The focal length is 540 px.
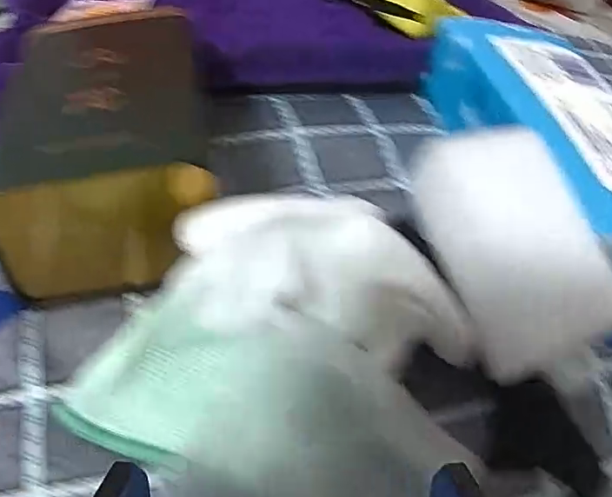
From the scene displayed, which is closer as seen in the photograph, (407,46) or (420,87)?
(407,46)

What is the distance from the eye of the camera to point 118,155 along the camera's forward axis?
154 mm

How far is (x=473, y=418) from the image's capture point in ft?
0.580

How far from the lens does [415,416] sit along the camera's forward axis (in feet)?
0.528

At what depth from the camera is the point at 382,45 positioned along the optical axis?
0.276 metres

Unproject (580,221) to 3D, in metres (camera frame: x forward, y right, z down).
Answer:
(0.167, 0.094, -0.012)

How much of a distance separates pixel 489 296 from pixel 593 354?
0.270 ft

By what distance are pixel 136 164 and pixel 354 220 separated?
68mm

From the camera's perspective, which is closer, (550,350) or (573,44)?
(550,350)

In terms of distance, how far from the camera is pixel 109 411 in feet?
0.497

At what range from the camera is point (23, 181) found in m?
0.145

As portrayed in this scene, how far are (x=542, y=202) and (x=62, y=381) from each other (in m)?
0.176

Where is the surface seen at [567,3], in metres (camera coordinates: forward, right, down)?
(0.488, 0.279, -0.276)

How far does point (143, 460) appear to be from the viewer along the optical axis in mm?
148

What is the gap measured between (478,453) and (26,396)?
15.9 centimetres

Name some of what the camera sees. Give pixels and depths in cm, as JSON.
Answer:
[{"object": "white crumpled cloth", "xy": [299, 255], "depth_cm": 15.8}, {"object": "white foam block", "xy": [516, 255], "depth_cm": 16.0}, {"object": "dark green box", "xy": [99, 115], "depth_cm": 16.6}, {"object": "pale green cloth", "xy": [195, 385], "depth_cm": 15.1}, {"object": "blue tissue box", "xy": [577, 142], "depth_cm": 20.4}]

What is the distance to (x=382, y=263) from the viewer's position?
16.0 cm

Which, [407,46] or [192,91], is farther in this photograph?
[407,46]
